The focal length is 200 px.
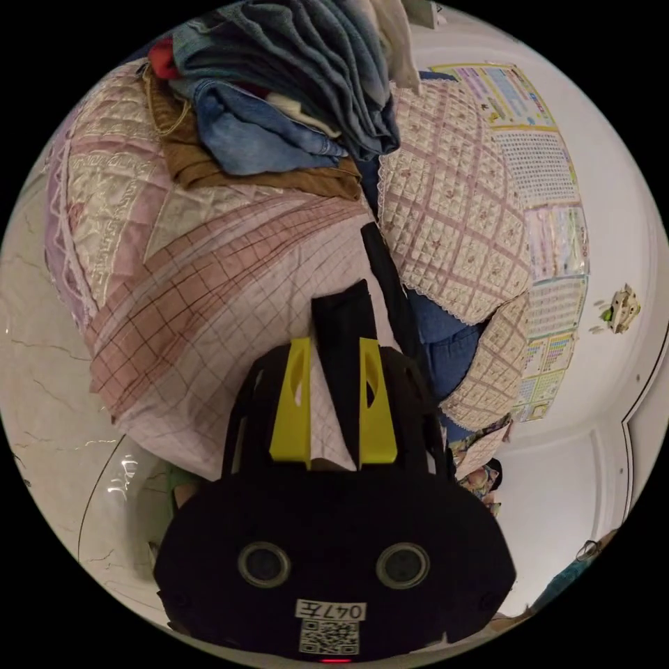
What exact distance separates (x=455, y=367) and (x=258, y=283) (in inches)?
39.92

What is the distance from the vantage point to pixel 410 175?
442mm

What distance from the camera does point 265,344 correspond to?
0.18 m

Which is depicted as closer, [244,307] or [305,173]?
[244,307]

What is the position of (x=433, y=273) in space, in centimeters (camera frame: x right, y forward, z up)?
(34.4, 61.9, 23.2)

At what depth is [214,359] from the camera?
0.14 m

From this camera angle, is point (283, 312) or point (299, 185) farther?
point (299, 185)

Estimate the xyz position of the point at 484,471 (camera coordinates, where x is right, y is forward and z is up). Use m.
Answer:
(1.821, 1.653, -1.613)

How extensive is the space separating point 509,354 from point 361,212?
1060 mm

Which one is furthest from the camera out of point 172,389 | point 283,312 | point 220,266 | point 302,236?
point 302,236

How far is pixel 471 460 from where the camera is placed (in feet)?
4.85

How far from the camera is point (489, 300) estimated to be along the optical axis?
69.3 cm

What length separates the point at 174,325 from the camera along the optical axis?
0.12 metres

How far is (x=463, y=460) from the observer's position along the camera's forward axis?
4.709 feet

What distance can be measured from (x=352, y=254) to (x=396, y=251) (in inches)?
12.98

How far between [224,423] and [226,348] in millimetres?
61

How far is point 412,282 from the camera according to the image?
2.137ft

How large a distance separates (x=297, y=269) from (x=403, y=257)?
510 mm

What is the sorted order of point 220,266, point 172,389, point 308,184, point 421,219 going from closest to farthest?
point 172,389 → point 220,266 → point 308,184 → point 421,219

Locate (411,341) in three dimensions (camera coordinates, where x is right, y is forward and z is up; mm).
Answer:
(244, 607, -5)

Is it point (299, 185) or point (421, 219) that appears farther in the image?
point (421, 219)

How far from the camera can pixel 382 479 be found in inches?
1.94

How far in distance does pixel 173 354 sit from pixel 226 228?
124mm
